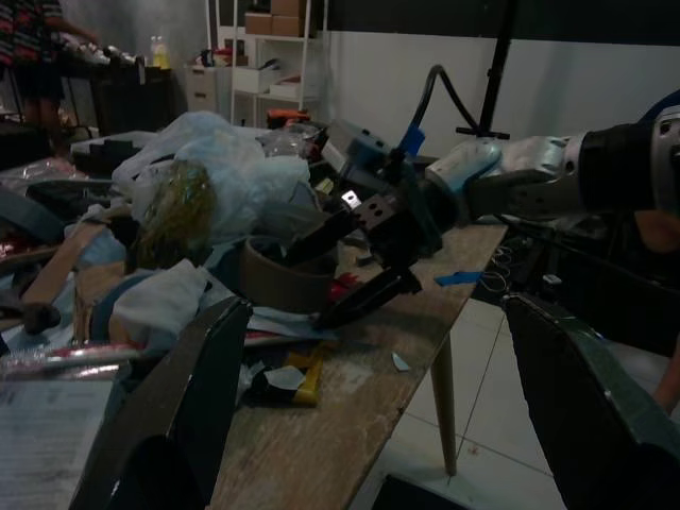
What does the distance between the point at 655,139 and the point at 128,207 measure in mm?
403

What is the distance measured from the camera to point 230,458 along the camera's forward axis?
234mm

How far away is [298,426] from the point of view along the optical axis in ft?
0.843

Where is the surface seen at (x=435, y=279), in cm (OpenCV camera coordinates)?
(9.0, 2.9, 44.2)

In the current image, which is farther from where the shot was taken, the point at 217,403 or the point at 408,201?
the point at 408,201

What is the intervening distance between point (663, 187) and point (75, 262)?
0.425 meters

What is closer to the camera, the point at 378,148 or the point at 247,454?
the point at 247,454

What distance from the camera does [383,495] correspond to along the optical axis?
99.0cm

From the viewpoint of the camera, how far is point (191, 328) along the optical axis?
86mm

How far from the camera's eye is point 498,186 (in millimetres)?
325

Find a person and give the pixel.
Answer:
[38, 43]

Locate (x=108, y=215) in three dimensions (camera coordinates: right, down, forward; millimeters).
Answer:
(-212, -33, 379)

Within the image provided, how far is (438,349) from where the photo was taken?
343 mm

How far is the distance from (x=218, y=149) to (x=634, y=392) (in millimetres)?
372

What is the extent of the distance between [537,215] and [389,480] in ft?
2.982

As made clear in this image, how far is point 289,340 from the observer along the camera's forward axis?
31.0cm

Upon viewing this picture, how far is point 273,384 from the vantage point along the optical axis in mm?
272

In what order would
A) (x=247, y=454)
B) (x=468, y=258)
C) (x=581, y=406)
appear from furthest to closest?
(x=468, y=258) > (x=247, y=454) > (x=581, y=406)
